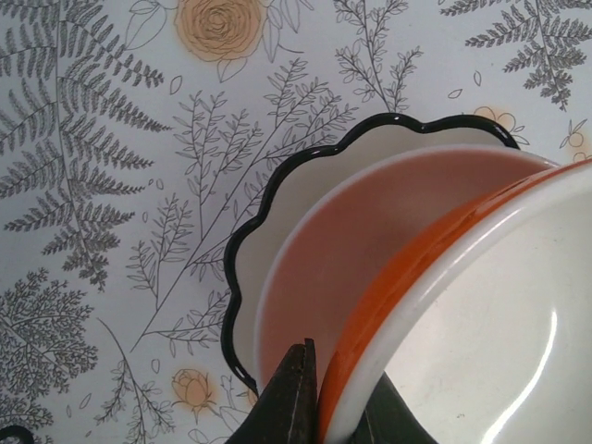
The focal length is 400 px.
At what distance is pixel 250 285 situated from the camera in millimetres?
141

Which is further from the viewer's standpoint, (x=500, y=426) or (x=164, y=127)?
(x=164, y=127)

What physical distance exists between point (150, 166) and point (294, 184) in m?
0.085

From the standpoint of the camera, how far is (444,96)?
179mm

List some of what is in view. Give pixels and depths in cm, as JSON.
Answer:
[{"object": "plain white bowl", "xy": [345, 240], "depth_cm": 13.0}, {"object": "scallop-edged bowl", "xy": [298, 185], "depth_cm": 13.9}, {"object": "orange bowl", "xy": [408, 269], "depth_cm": 7.2}]

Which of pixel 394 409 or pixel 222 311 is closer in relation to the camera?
pixel 394 409

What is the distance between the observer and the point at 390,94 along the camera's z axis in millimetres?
180

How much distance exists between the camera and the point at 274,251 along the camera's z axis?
13.9 centimetres

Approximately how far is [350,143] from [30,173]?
0.153 metres

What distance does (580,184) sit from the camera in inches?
2.57

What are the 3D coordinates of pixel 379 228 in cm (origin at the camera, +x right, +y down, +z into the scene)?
(2.7, 0.2, 12.8)

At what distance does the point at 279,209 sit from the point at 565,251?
0.287ft

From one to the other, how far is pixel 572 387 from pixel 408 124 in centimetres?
9.8

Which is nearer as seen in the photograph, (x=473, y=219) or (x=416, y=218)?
(x=473, y=219)

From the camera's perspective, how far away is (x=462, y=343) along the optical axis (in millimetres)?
114

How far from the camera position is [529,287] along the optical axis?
0.357 ft

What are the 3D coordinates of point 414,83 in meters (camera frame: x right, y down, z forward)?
(0.054, -0.063, 0.179)

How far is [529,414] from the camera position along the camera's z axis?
11.7 cm
